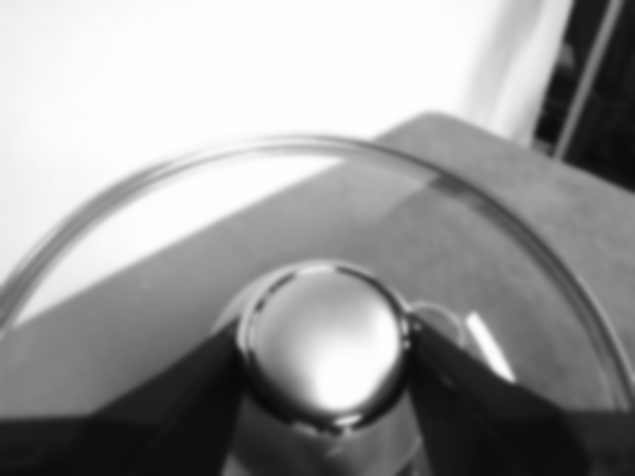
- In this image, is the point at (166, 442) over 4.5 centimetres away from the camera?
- yes
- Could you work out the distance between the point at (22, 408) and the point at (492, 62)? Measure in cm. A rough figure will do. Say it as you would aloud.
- one hundred twenty-four centimetres
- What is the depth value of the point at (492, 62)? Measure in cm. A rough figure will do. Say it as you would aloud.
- one hundred twenty centimetres
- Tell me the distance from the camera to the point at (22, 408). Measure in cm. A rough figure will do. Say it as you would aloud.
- fifty-three centimetres
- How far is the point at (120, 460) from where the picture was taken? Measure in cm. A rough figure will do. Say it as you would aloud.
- six centimetres
